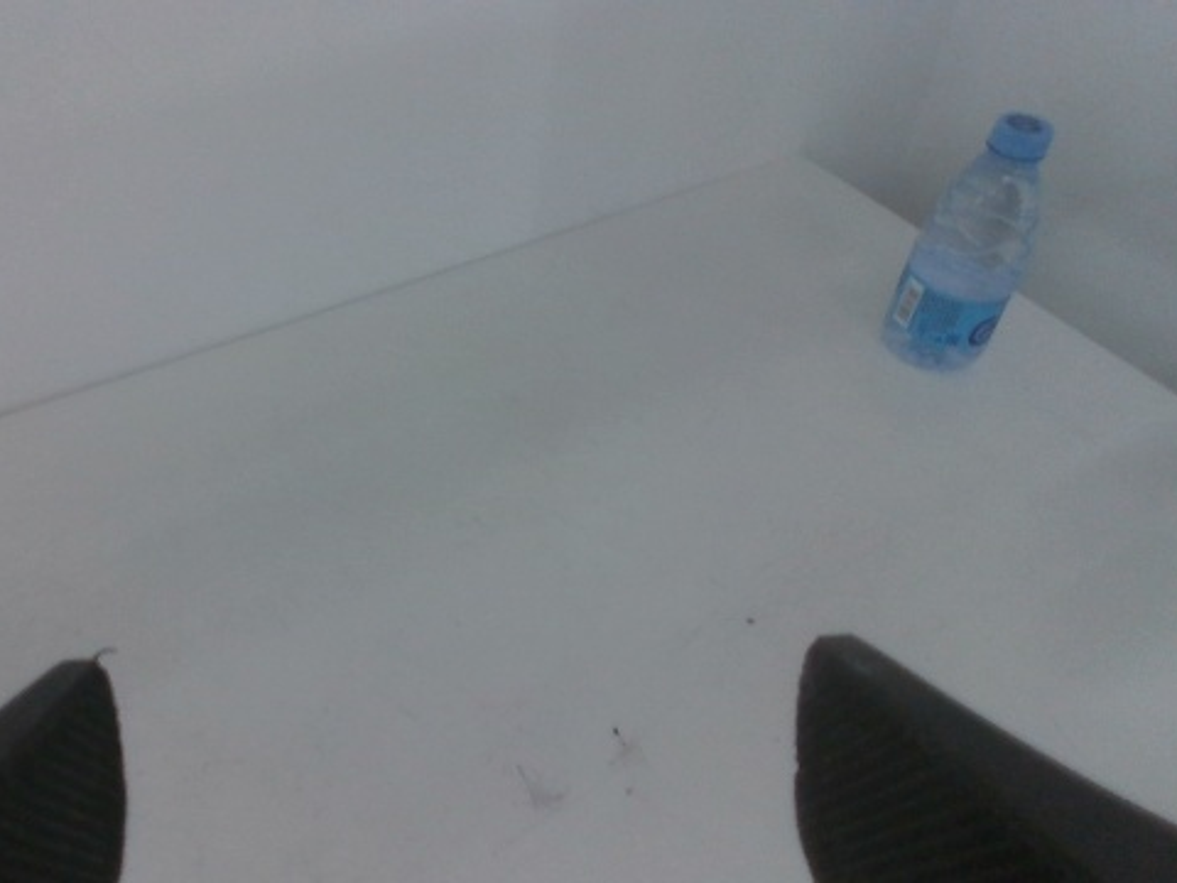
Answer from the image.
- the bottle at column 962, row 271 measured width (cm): 6
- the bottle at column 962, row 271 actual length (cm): 16
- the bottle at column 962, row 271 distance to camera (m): 0.66
